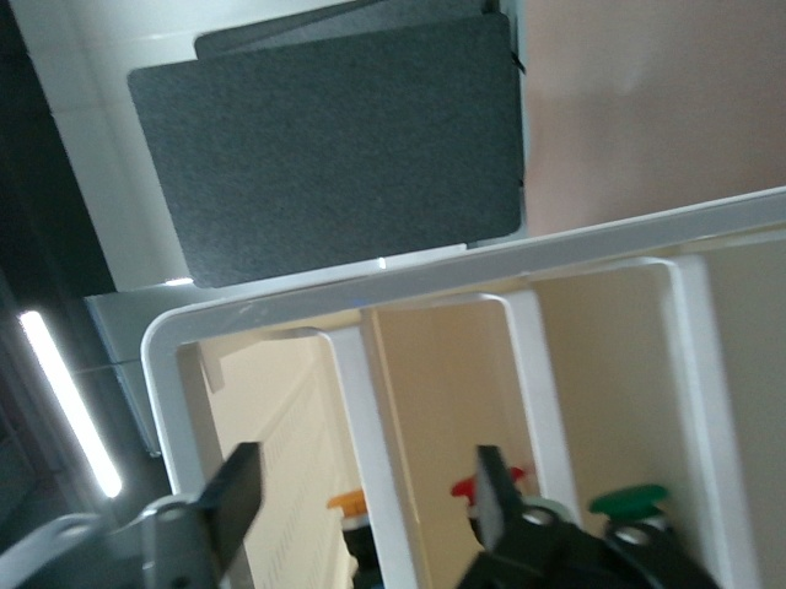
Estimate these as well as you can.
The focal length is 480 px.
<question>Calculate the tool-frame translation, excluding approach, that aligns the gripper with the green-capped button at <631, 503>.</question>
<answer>right by 12.3cm, down by 4.1cm</answer>
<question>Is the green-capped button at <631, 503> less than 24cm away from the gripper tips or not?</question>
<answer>yes</answer>
